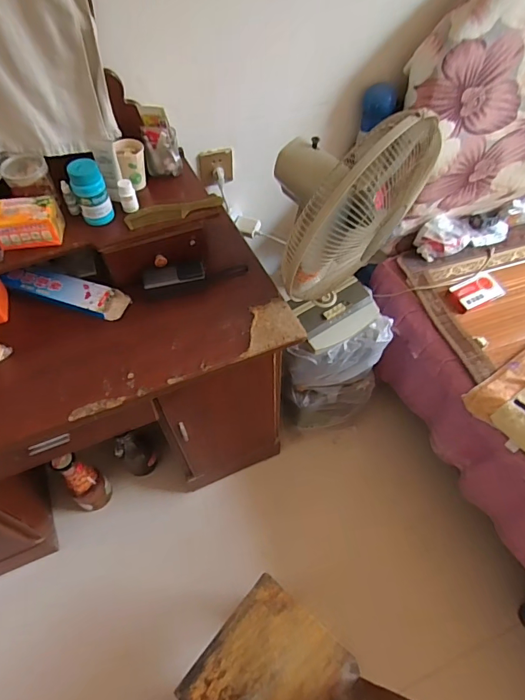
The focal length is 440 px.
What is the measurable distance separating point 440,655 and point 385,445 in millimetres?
631

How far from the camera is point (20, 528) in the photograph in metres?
1.116

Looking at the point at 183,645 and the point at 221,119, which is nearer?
the point at 221,119

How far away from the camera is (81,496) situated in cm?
127.1

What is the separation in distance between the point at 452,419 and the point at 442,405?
46 mm

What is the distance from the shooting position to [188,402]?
41.32 inches

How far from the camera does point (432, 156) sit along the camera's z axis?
87.6cm

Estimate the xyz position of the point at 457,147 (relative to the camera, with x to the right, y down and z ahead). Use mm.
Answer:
(479, -500, 1089)

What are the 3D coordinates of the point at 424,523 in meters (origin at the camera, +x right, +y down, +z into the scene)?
(0.514, 0.552, 1.402)

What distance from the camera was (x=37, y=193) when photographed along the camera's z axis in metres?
0.866

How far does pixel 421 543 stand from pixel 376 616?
0.297 metres

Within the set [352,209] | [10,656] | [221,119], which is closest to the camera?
[352,209]

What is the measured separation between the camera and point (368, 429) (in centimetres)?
149.9

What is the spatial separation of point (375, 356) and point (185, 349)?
0.567 metres

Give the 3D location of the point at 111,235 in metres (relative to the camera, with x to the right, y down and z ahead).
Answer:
(-0.302, -0.229, 0.886)

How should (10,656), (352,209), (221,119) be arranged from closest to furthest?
1. (352,209)
2. (221,119)
3. (10,656)

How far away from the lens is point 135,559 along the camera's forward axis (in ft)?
4.646

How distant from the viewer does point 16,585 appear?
129.2 centimetres

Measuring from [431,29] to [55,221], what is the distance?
900 mm

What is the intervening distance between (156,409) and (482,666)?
118.2 cm

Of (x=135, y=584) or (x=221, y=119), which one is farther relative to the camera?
(x=135, y=584)

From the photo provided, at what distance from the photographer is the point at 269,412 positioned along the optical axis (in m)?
1.201

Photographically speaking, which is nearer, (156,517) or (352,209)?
(352,209)
